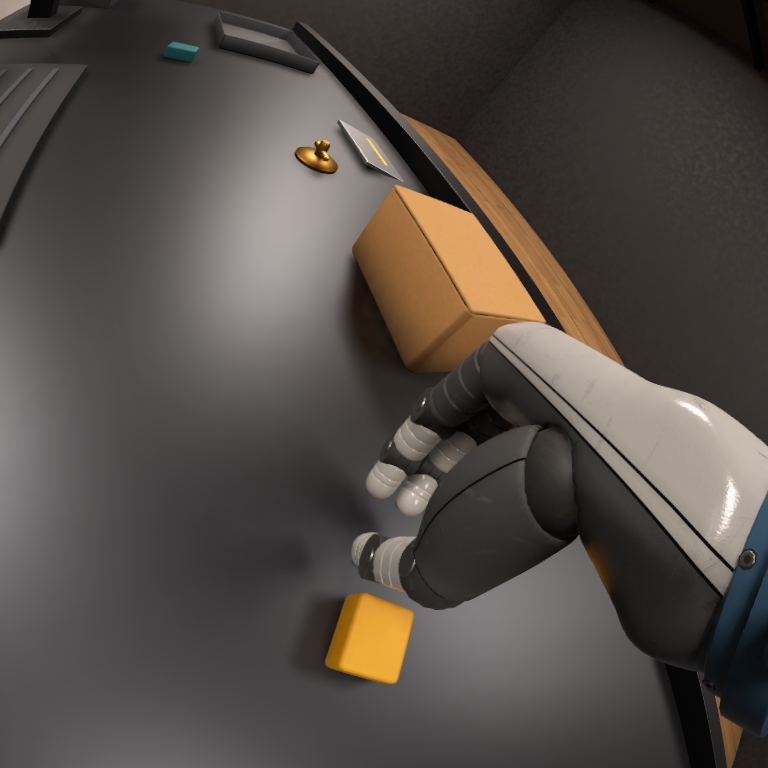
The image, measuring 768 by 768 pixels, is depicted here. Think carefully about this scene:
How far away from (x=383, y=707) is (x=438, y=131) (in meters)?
6.153

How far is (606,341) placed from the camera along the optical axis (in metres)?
3.694

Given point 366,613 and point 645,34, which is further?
point 645,34

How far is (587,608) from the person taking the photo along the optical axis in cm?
32.8

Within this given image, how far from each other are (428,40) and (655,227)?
135.00 inches

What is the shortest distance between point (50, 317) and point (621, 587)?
0.327 metres

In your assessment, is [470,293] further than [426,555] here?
Yes

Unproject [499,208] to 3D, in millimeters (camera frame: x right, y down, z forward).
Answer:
(1308, -1988, 4082)

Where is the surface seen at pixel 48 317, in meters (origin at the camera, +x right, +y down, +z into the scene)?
(-0.232, -0.046, 0.204)

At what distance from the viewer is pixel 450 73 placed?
13.375ft

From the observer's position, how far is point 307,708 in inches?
6.79

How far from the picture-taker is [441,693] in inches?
8.45

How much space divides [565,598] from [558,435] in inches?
12.70

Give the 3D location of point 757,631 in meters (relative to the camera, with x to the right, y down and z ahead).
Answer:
(0.061, 0.040, 0.035)

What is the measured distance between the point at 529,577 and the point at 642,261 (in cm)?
424.2

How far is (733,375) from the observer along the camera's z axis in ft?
8.946

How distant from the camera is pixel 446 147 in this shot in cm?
453.3

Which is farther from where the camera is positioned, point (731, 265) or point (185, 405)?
point (731, 265)

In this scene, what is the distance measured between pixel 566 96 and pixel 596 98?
1.410ft

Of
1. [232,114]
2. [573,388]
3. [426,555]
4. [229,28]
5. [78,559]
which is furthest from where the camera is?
[229,28]

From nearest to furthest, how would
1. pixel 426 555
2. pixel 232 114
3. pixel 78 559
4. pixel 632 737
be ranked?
1. pixel 426 555
2. pixel 78 559
3. pixel 632 737
4. pixel 232 114

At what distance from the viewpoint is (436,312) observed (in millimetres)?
329

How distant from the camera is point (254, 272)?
1.084 ft
